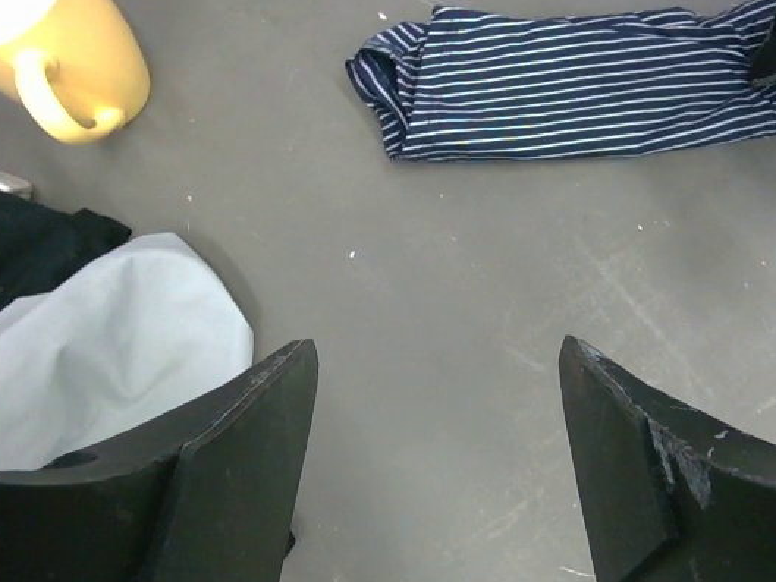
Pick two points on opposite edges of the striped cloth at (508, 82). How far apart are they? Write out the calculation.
Physical size ≈ 23.4 cm
Endpoints: (356, 87), (747, 75)
Apparent size = √((747 − 356)² + (87 − 75)²) = 391 px
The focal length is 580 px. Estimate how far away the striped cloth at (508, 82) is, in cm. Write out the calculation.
Depth = focal length × physical size ÷ apparent size = 580 × 23.4 ÷ 391 = 34.7 cm
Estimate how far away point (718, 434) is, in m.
0.09
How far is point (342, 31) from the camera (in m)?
0.37
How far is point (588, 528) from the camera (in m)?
0.12
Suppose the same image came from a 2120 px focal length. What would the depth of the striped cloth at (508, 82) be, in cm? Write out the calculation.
Depth = focal length × physical size ÷ apparent size = 2120 × 23.4 ÷ 391 = 126.9 cm
